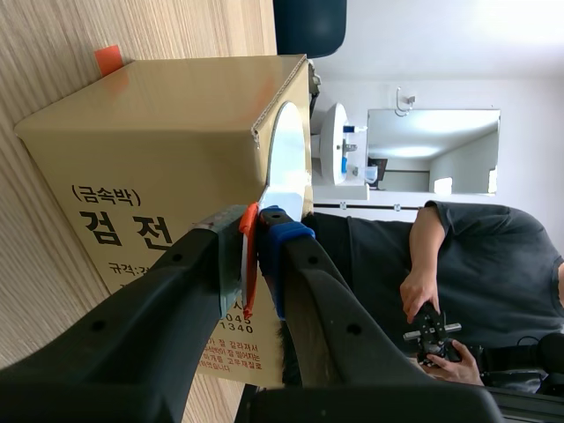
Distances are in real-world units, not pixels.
From point (275,106) to point (432,192) it is 2.73 metres.
Comparing point (465,244) and point (457,137), the smaller distance from the camera belongs to point (465,244).
The estimated distance from point (455,98) to point (457,137) is 0.31 metres.
The scene depth at point (455,98) is 2.44 metres.
Point (275,106) has a depth from the camera of 0.13 metres.
The distance from the camera to point (432,192) is 2.62 metres.
The scene depth at point (364,44) is 2.09 metres.
